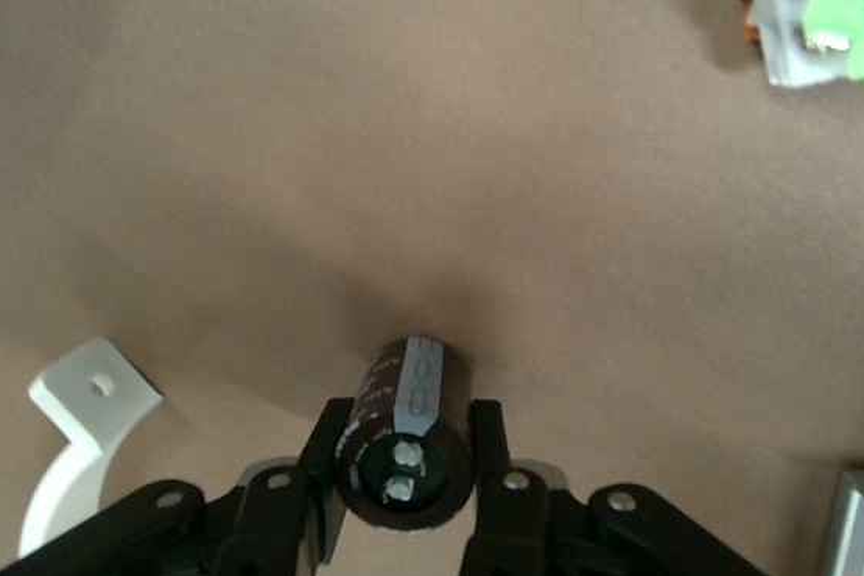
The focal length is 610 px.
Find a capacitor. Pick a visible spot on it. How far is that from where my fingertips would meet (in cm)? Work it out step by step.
Where the fingertips would meet: pixel (412, 457), depth ~ 16.4 cm
Capacitor: pixel (405, 447), depth ~ 12.7 cm
Forward = object depth - fingertip depth = 12.7 - 16.4 = -3.7 cm
Right of the fingertips ~ 0.1 cm
Down from the fingertips ~ -1.6 cm
Distance = sqrt(forward**2 + right**2 + down**2) = sqrt((-3.7)**2 + 0.1**2 + (-1.6)**2) = 4.0 cm
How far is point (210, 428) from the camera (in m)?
0.177
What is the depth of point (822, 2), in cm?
10.9
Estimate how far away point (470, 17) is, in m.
0.138
